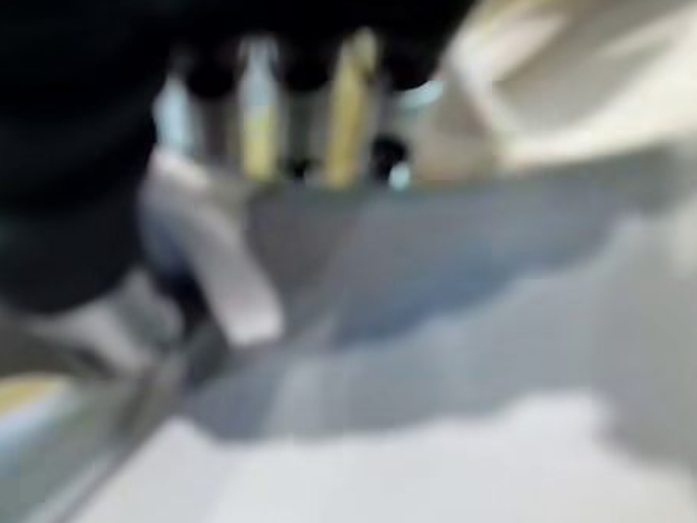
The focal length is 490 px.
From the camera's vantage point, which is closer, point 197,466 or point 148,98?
point 148,98

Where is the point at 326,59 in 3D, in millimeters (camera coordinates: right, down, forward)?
(-5, -42, 105)

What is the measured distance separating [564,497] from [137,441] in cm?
12.2

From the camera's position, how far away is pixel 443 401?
15.0 centimetres

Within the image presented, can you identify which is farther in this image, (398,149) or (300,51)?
(398,149)

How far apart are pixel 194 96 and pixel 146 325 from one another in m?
0.06

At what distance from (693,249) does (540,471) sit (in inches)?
3.38

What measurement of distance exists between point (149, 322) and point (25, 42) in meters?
0.09

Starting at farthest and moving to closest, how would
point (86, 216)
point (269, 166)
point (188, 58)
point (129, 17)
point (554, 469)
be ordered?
1. point (269, 166)
2. point (554, 469)
3. point (188, 58)
4. point (86, 216)
5. point (129, 17)

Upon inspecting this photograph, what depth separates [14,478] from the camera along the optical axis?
5.73 inches

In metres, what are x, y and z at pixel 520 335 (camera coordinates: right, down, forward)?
(0.051, 0.023, 0.159)

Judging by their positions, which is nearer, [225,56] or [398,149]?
[225,56]

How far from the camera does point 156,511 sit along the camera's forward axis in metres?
0.13

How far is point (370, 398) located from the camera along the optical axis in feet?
0.50

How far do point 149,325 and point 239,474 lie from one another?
0.05m

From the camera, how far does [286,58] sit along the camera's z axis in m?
0.10

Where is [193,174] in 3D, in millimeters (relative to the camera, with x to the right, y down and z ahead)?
(-46, -26, 141)

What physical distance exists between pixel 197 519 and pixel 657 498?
0.374ft

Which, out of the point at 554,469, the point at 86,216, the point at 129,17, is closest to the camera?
the point at 129,17

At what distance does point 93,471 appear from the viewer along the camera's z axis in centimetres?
14.5

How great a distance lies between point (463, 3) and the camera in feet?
0.27

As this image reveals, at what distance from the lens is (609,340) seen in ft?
0.51

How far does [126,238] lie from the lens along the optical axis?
0.282 feet
